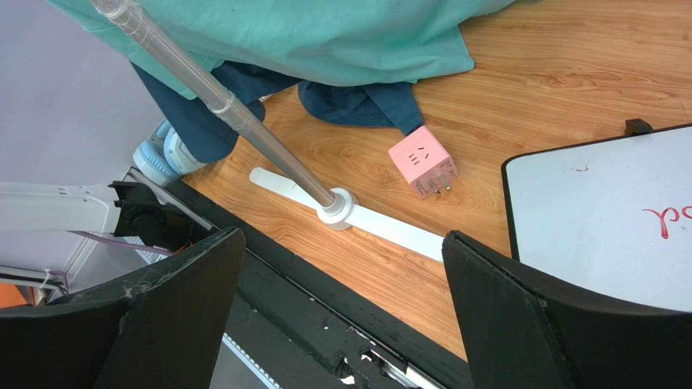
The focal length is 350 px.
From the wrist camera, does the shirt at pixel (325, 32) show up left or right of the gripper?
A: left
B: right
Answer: A
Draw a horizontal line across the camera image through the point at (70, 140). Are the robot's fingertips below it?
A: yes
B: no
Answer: A
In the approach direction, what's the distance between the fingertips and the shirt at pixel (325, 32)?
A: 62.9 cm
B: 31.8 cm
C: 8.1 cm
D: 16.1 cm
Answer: B
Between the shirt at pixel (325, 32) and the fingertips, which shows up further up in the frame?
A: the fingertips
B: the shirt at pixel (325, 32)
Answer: B
